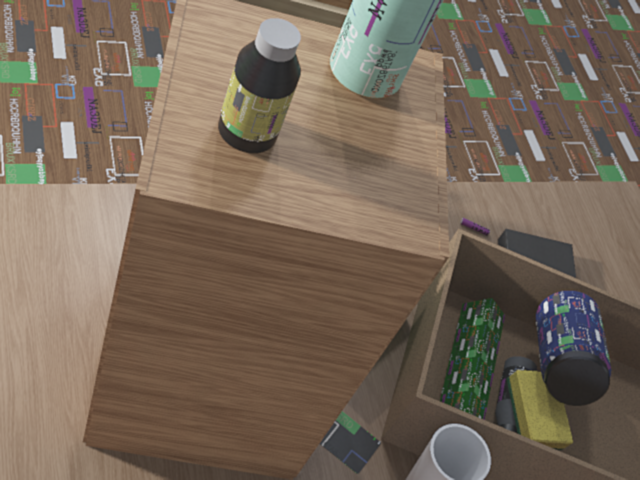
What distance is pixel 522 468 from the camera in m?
1.12

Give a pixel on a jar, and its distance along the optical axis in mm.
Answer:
(573, 348), 1124 mm

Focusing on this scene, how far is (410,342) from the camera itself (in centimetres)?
122.9

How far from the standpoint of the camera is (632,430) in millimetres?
1269

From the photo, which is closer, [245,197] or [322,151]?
[245,197]

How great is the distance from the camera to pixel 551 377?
1.13 m

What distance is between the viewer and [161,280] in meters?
0.78

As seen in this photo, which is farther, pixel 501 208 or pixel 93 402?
pixel 501 208

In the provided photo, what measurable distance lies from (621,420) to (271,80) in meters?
0.82

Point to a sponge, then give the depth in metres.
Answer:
(538, 411), 1.160 metres

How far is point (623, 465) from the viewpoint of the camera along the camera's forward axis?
1.23m

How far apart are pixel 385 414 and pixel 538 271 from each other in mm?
274

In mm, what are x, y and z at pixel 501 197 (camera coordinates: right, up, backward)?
(277, 65, -1453)

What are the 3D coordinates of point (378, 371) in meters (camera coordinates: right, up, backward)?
(0.075, -0.168, -1.213)

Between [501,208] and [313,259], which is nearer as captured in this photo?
[313,259]

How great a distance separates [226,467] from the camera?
107.8 cm

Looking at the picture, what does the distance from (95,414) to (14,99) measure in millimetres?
1482

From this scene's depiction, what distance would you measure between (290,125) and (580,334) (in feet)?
1.77

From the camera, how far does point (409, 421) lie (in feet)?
3.64
